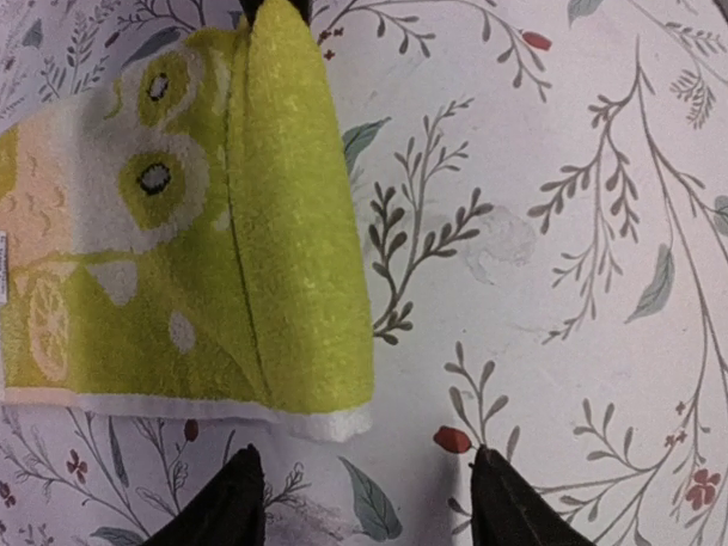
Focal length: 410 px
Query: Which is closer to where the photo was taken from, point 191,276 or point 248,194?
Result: Point 248,194.
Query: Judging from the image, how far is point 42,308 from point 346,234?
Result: About 12.8 centimetres.
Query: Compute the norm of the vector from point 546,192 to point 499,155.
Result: About 1.8 centimetres.
